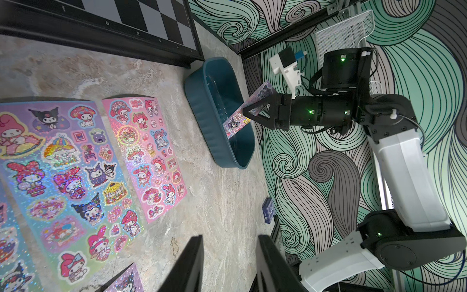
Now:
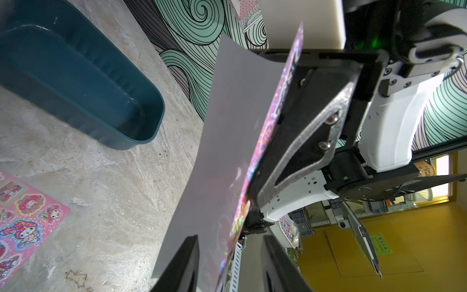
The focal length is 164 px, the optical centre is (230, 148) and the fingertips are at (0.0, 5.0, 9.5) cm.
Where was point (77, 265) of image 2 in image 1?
[177, 236]
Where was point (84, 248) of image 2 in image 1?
[183, 226]
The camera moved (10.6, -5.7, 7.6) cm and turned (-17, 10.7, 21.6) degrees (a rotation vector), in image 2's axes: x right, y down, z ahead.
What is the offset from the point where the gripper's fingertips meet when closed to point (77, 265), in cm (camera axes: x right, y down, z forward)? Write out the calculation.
Match in image 1: (177, 236)
Lens distortion: small
Corrected for the turn = (177, 236) rotated by (17, -10.7, -21.6) degrees = (176, 202)
Shift in x = 176 - 77 = 99 px
Pixels from centre = 176 - 230 = -54 px
Depth = (focal length * move right - pixels from centre * move ahead) / shift = (164 * 10.6 - (-54) * 7.6) / 99 = (1738.4 - (-410.4)) / 99 = 2148.8 / 99 = 21.7 cm
Right of the camera: about -20.3 cm
Down from the camera: about 14.5 cm
From the fingertips = (right, down, depth) - fingertips = (-20.3, 14.5, 21.7) - (0.0, 5.0, 9.5) = (-20.3, 9.5, 12.2) cm
Between the fingers? no
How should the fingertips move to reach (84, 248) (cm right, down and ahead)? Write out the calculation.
Match in image 1: (183, 226)
Lens distortion: small
Corrected for the turn = (183, 226) rotated by (17, -10.7, -21.6) degrees = (178, 192)
Shift in x = 178 - 84 = 94 px
Pixels from centre = 178 - 230 = -52 px
Depth = (focal length * move right - pixels from centre * move ahead) / shift = (164 * 10.6 - (-52) * 7.6) / 94 = (1738.4 - (-395.2)) / 94 = 2133.6 / 94 = 22.7 cm
Right of the camera: about -20.3 cm
Down from the camera: about 12.9 cm
From the fingertips = (right, down, depth) - fingertips = (-20.3, 12.9, 22.7) - (0.0, 5.0, 9.5) = (-20.3, 7.9, 13.2) cm
Between the fingers? no
